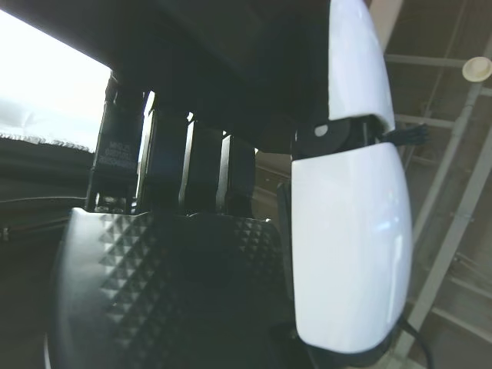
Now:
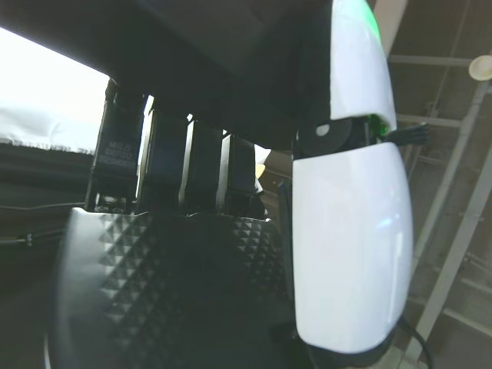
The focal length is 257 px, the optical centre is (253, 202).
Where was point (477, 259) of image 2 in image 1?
[467, 259]
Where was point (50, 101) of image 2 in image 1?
[25, 91]
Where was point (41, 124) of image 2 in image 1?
[16, 115]
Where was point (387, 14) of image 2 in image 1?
[382, 13]
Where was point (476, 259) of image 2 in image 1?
[465, 259]
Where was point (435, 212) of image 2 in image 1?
[426, 212]
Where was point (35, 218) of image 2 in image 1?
[15, 212]
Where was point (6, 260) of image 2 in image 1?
out of view
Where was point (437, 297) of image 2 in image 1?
[427, 296]
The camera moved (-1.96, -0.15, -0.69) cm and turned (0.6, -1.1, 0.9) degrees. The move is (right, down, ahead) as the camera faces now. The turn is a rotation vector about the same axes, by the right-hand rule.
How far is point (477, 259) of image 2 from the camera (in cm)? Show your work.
Match in image 1: (467, 259)
Lens distortion: too large to triangulate
Depth by eye ≈ 186.7 cm
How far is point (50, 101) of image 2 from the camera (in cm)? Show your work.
Match in image 1: (25, 91)
Lens distortion: too large to triangulate
Depth by eye ≈ 33.9 cm
